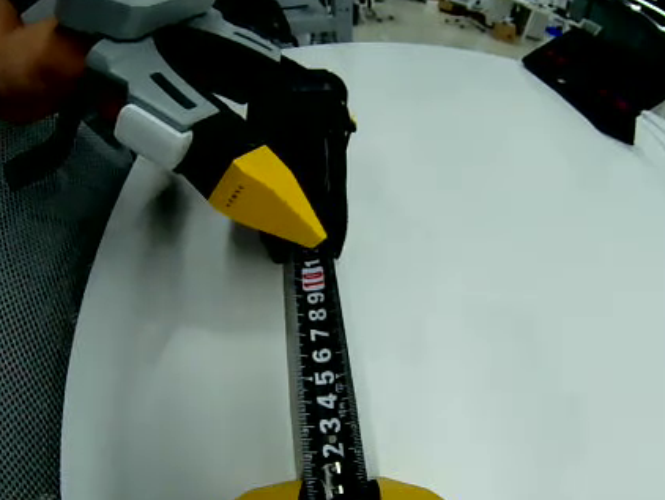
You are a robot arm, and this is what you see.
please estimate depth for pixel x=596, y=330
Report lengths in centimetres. Approximately 14.2 cm.
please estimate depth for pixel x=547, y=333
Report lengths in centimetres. Approximately 14.3 cm.
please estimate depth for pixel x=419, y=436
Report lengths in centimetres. Approximately 12.0 cm.
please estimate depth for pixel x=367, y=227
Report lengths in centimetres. Approximately 19.5 cm.
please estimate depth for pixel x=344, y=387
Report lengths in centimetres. Approximately 11.3 cm.
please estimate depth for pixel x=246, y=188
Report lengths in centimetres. Approximately 13.4 cm.
